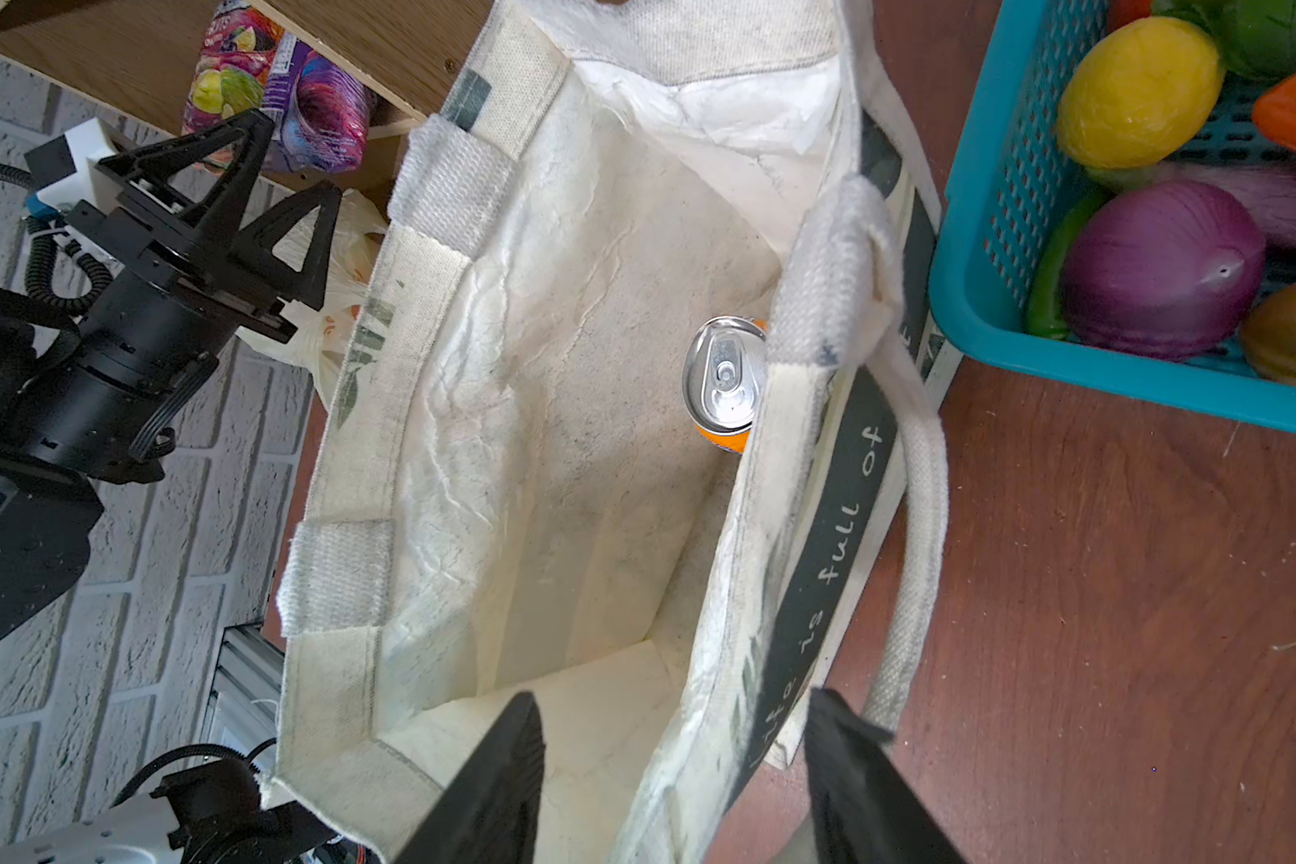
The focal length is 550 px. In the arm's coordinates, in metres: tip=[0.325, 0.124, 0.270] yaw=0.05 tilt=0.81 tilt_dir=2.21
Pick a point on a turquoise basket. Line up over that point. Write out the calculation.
Turquoise basket: pixel (1013, 186)
Going straight down, the gripper lands at: (893, 573)
Error right in the picture ~ 0.075 m
Error up in the picture ~ 0.170 m
Picture right, in the arm's axes = (cos(yaw), sin(yaw)) = (cos(0.05), sin(0.05)) = (0.999, 0.050)
Picture up, in the arm's axes = (-sin(yaw), cos(yaw)) = (-0.050, 0.999)
Move = error right * picture right + error up * picture up = 0.075 * (0.999, 0.050) + 0.170 * (-0.050, 0.999) = (0.066, 0.174) m
New position = tip + move = (0.325, 0.124) + (0.066, 0.174) = (0.391, 0.298) m
Length of the move = sqrt(0.066**2 + 0.174**2) = 0.186 m
Lined up to begin with (within 0.02 m)? 0.186 >= 0.02, so no
